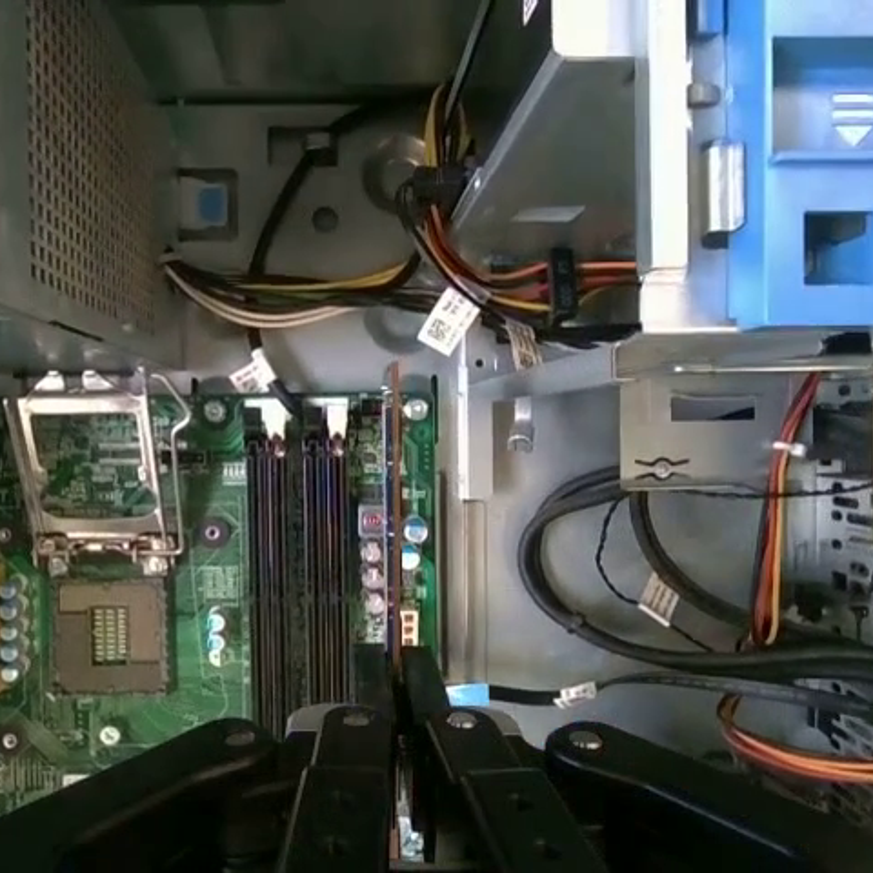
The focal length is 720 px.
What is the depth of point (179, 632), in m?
0.261
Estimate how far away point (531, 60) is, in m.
0.128
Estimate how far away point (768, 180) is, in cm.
10.5
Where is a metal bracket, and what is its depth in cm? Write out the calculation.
Pixel: (144, 537)
Edge pixels: (20, 471), (179, 471)
Apparent size = 179 - 20 = 159 px
True size: about 5.3 cm
Distance from the camera = focal length * true size / apparent size = 720 * 5.3 / 159 = 24.0 cm
